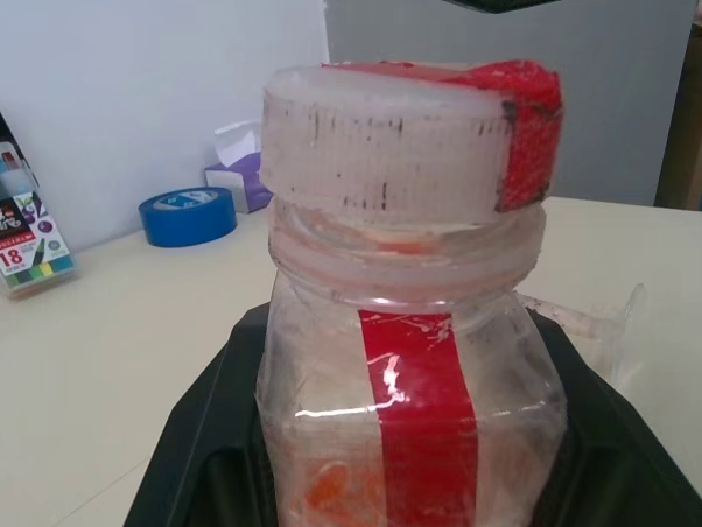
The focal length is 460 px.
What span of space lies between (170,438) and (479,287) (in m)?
0.046

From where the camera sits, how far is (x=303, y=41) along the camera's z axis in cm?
76.5

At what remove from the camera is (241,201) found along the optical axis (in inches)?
25.60

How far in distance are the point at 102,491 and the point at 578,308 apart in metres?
0.333

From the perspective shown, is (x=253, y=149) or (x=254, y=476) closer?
(x=254, y=476)

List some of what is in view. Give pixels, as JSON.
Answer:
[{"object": "wine glass", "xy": [611, 329]}]

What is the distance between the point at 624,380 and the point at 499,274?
0.880 feet

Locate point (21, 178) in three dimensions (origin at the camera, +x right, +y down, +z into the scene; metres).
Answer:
(-0.345, -0.089, 0.472)

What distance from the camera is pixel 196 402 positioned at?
0.065 metres

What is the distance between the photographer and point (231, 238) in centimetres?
57.3

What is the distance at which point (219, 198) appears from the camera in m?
0.582

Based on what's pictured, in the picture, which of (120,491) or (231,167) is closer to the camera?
(120,491)

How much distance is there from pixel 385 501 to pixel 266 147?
0.050 meters

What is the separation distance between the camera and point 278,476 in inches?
2.44

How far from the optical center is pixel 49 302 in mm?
452

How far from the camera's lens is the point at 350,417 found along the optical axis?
5.7 cm

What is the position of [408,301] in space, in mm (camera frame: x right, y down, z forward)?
(8, 5, 61)

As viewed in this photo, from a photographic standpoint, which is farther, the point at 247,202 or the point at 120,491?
the point at 247,202
